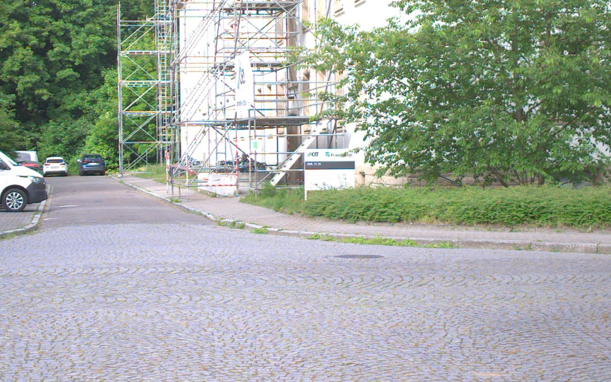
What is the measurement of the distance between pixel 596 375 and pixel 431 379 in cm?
124

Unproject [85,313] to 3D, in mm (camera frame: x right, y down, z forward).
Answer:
(-2104, 1163, 13504)

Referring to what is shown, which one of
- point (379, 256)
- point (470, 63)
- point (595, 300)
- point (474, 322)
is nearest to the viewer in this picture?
point (474, 322)

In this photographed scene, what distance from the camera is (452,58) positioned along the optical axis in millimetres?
28963

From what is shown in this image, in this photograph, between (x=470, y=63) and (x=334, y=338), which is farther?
(x=470, y=63)

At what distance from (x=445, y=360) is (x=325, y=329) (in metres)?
1.85

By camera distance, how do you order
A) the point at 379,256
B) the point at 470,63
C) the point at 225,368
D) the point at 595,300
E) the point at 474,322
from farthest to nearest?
the point at 470,63
the point at 379,256
the point at 595,300
the point at 474,322
the point at 225,368

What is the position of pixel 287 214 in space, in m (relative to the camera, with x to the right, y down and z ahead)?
(-0.42, 0.56, 33.39)

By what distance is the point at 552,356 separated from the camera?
1085 cm

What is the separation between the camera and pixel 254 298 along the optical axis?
1493cm

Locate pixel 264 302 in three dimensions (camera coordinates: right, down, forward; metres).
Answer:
(-0.42, 1.13, 14.47)

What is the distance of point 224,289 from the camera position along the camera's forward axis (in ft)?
51.8

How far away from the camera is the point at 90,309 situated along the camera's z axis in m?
14.0

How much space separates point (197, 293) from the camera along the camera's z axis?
1525cm

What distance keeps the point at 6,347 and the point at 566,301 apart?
19.9 feet

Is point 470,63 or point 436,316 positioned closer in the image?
point 436,316

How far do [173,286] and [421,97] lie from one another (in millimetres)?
19607

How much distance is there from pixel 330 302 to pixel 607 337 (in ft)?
11.9

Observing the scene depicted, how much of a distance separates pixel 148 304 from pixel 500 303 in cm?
358

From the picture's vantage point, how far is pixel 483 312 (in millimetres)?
13603

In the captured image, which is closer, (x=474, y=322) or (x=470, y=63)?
(x=474, y=322)

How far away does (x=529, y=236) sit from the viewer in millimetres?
24543

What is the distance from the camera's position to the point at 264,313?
1323 cm
